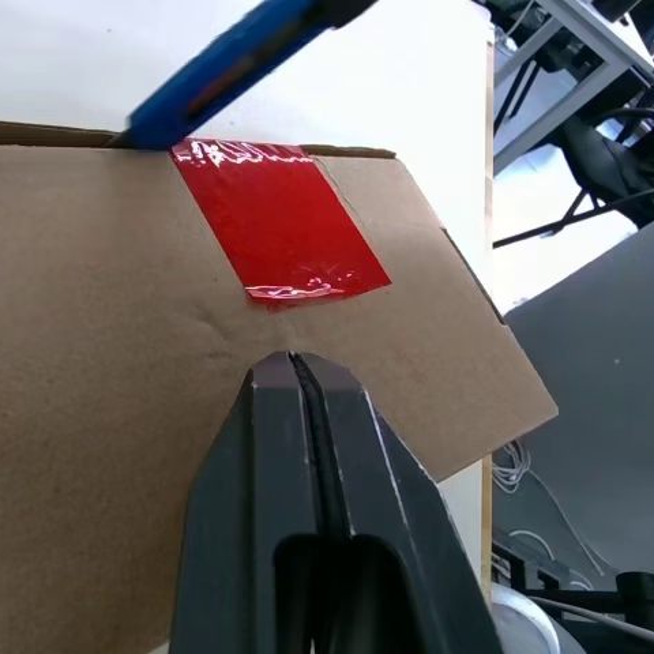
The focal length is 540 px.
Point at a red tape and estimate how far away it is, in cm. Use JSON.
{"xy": [290, 241], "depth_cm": 13.1}
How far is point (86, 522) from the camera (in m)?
0.079
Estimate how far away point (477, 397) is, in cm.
13.2
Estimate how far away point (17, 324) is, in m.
0.090
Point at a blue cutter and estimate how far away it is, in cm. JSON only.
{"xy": [278, 27], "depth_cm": 10.1}
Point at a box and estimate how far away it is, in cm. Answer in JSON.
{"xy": [72, 330], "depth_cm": 9.4}
